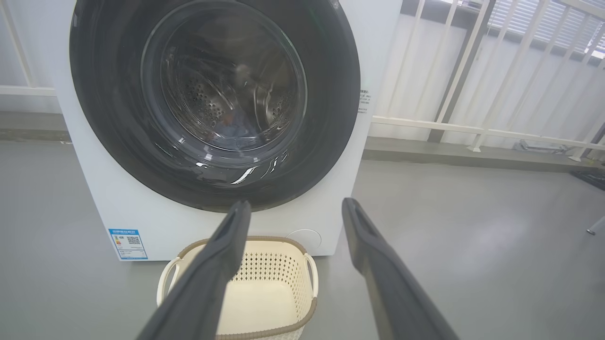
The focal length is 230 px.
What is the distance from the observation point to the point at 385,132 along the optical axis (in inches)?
60.31

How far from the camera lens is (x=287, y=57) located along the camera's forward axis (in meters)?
0.38

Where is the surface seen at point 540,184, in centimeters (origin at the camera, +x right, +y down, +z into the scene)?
(144.7, 11.1, 132.4)

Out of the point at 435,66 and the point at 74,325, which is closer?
the point at 74,325

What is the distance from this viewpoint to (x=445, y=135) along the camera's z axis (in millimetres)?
1549

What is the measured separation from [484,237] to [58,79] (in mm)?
1239

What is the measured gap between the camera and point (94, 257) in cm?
56.2

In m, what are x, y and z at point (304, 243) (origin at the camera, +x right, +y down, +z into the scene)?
(0.007, 0.204, 0.599)

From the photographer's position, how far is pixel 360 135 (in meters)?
0.47

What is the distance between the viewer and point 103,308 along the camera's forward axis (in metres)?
0.46

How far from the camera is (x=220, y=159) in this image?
0.47 m

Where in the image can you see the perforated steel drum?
[203, 103]

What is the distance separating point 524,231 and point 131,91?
4.445ft

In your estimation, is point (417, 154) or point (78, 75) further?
point (417, 154)

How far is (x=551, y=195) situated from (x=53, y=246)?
84.39 inches

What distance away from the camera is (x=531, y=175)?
142.0 centimetres

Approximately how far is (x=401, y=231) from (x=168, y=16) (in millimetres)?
859
